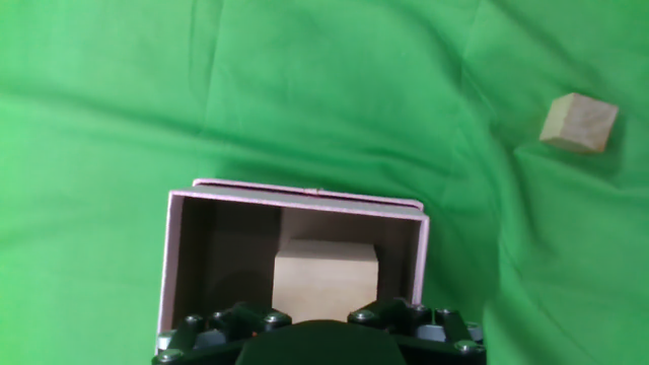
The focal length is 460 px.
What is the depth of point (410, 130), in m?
0.327
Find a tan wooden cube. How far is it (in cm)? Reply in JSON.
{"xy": [580, 120], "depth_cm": 29.6}
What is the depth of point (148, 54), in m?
0.336
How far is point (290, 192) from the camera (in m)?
0.305
